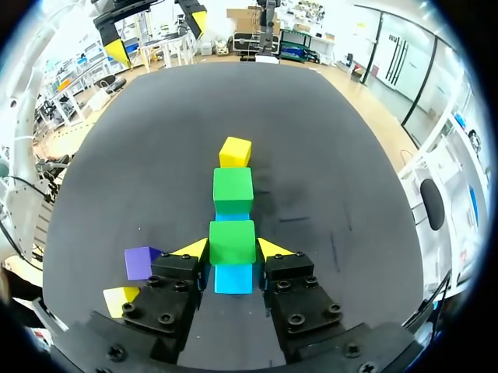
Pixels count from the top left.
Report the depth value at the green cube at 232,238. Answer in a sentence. The depth is 9.6 cm.
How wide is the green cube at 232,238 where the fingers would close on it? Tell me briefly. Probably around 2.8 cm.
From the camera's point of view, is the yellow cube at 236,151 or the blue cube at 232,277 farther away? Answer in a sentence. The farther one is the yellow cube.
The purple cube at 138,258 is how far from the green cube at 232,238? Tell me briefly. Best guess: 9.4 cm.
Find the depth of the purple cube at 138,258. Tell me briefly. 11.6 cm.
